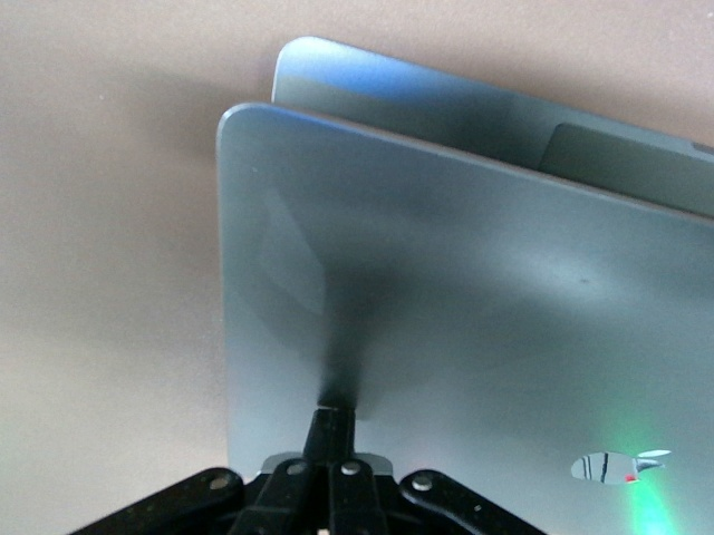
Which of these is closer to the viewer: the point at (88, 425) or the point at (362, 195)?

the point at (362, 195)

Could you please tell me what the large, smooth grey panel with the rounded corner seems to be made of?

Metal, likely aluminium

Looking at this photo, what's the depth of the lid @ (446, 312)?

about 13.7 cm

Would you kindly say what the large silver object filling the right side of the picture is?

A laptop

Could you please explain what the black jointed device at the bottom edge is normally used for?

It is normally used for gripping and picking up objects.

